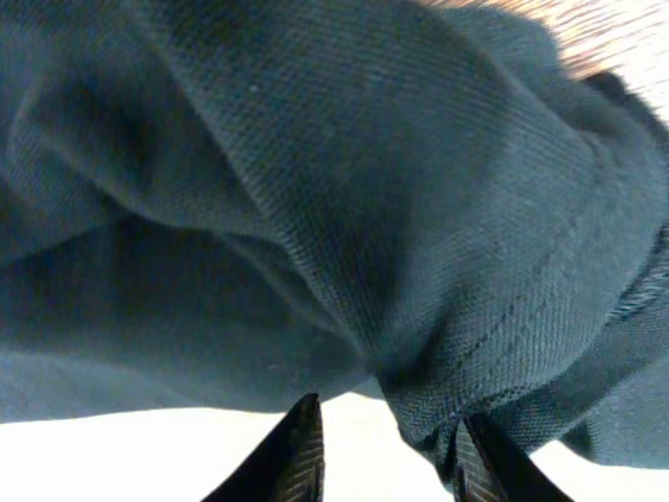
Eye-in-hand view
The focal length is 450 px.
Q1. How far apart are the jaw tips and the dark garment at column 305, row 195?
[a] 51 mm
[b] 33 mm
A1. a

